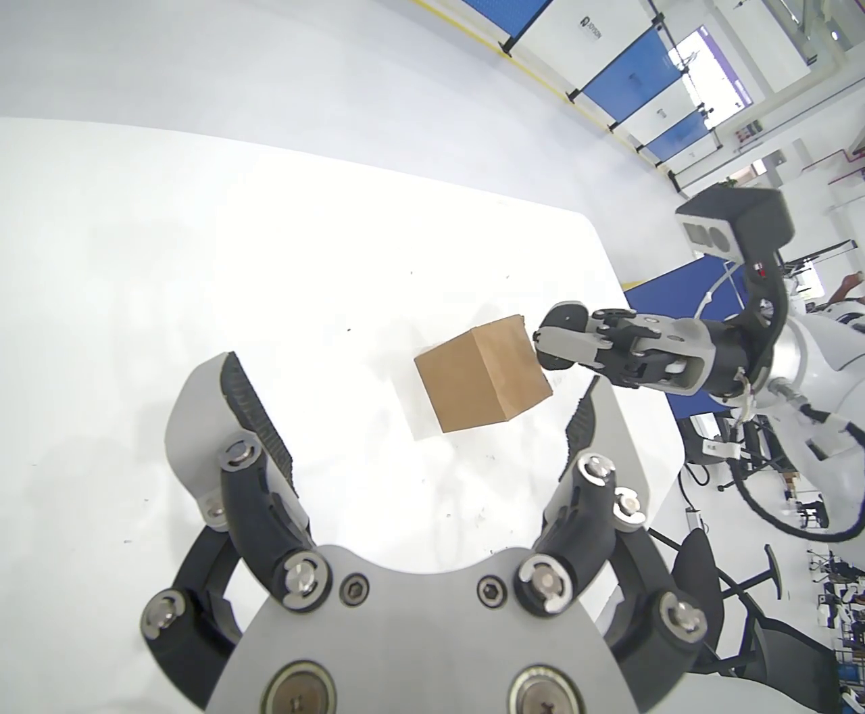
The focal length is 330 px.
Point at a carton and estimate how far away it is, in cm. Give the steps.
Location: (479, 381)
Endpoints: (466, 332), (501, 422)
Size in pixels = sqrt((501 - 466)^2 + (422 - 332)^2) = 97 px
Physical size ≈ 7.9 cm
Distance from the camera = focal length * physical size / size in pixels = 330 * 7.9 / 97 = 26.9 cm
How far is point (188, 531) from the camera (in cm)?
18.6
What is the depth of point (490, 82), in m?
2.40
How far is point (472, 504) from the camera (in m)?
0.32
